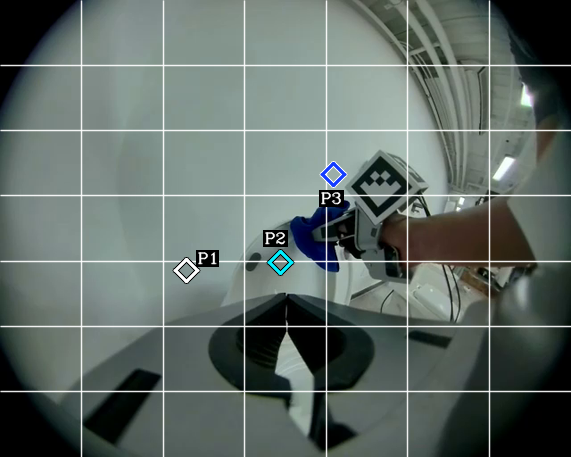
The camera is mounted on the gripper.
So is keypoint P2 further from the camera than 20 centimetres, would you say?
Yes.
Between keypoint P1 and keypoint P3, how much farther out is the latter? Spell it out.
Eleven centimetres.
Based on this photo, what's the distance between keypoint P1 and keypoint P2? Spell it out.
Forty-three centimetres.
